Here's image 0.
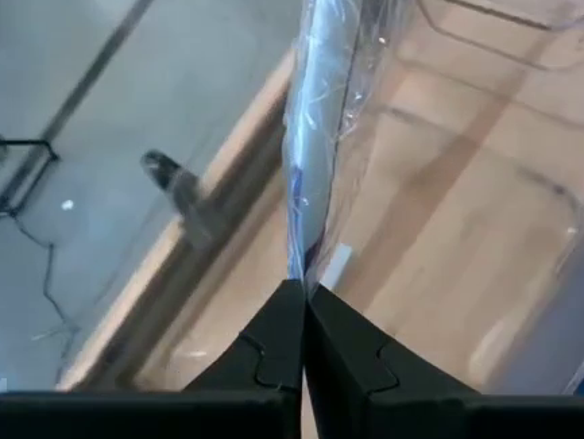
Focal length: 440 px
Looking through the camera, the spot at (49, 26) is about 194 centimeters away.
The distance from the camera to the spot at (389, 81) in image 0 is 28 centimeters.
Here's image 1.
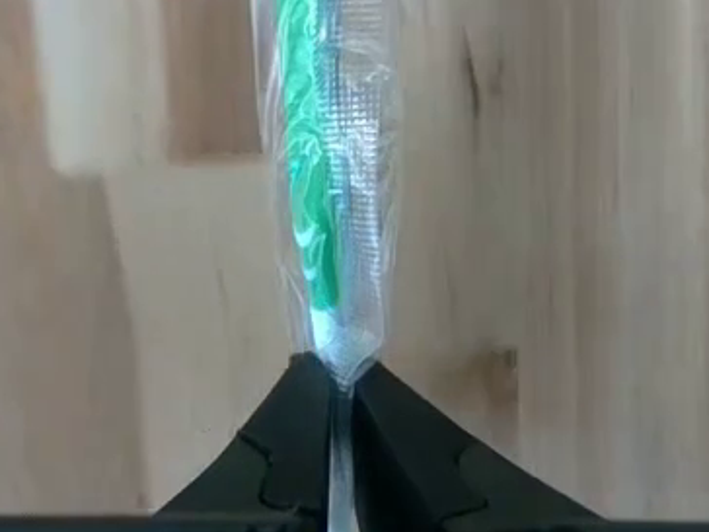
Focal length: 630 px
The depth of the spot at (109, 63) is 12 centimeters.
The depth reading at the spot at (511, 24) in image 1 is 12 centimeters.
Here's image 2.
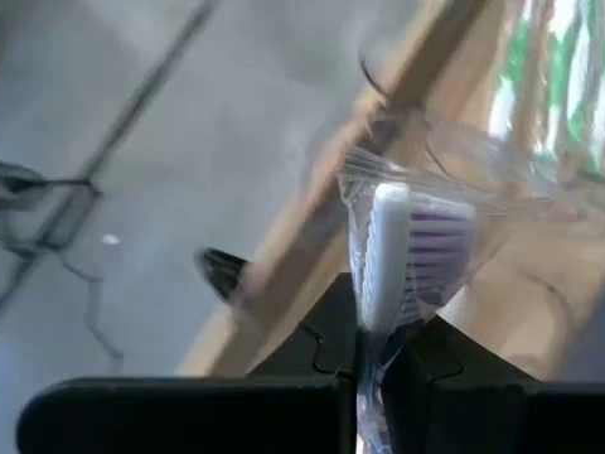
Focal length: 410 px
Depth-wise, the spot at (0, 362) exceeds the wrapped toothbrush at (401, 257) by 147 centimeters.
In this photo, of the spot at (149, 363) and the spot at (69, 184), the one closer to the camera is the spot at (149, 363).
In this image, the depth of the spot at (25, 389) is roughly 145 centimeters.
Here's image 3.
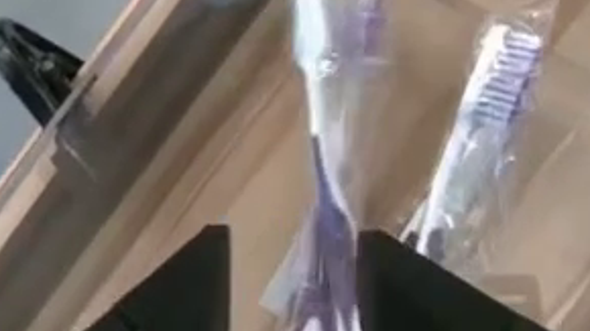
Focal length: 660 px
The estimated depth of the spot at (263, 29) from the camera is 24 centimeters.
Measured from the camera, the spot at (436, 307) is 8 centimeters away.
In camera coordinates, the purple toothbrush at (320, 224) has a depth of 21 centimeters.
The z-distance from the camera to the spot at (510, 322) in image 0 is 22 centimeters.
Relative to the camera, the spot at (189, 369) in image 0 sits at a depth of 26 centimeters.
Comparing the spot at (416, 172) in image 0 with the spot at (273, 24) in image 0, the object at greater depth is the spot at (273, 24) in image 0.
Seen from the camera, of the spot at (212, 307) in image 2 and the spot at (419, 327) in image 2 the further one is the spot at (212, 307) in image 2.
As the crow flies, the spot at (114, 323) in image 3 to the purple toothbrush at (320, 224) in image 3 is 14 centimeters.
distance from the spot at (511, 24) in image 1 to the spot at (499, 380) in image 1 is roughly 7 centimeters
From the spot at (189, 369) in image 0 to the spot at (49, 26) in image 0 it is 220 centimeters.
